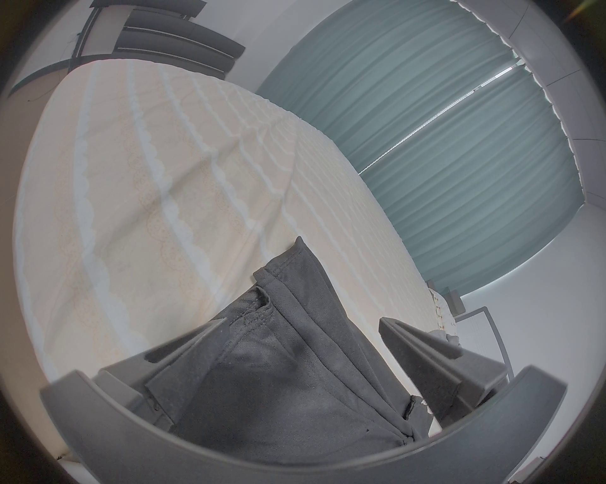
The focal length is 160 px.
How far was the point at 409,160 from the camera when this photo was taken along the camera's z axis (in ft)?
3.86

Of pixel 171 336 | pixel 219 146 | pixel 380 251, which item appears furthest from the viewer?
pixel 380 251

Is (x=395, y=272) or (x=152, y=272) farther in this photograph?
(x=395, y=272)

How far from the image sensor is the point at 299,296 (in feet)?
0.54

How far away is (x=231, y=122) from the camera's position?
0.867ft

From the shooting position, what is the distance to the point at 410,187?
4.110 ft

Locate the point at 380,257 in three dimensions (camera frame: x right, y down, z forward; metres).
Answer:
(0.242, 0.050, 0.480)

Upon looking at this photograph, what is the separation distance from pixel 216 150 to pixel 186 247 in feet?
0.51

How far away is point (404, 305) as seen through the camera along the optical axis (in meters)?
0.47

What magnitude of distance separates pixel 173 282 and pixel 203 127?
0.24 m

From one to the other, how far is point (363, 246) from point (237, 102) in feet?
1.66

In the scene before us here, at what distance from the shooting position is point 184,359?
0.160ft

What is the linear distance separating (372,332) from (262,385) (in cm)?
22.6

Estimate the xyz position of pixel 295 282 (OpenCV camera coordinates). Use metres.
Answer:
(-0.007, 0.042, 0.169)

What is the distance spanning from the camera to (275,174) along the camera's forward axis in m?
0.27

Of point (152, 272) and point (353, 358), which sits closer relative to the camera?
point (152, 272)

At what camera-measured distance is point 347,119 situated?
4.168ft

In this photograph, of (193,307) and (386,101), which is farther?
(386,101)

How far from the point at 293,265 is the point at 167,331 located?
0.13 m

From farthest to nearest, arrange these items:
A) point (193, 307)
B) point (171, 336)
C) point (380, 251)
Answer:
point (380, 251), point (193, 307), point (171, 336)

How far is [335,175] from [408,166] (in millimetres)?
1088

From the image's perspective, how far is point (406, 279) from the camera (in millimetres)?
662

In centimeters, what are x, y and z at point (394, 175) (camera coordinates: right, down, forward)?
(82.3, -58.9, 128.5)
